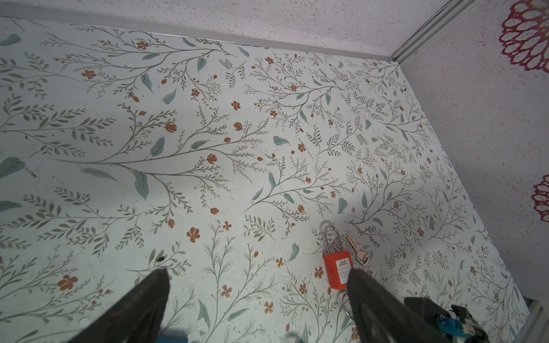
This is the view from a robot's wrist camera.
1. Please indicate whether the gripper jaws are to the right or left of the key in the image.
a. left
b. right
a
2. Is the gripper to the left or right of the red padlock in the image?
a. left
b. right
a
